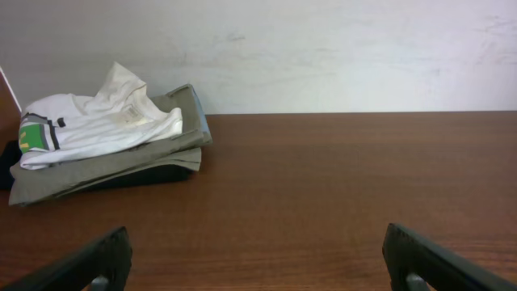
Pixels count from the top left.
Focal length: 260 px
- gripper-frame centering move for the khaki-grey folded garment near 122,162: 198mm to the left, then 115mm down
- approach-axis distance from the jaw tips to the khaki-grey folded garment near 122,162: 257mm
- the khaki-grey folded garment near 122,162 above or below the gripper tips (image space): above
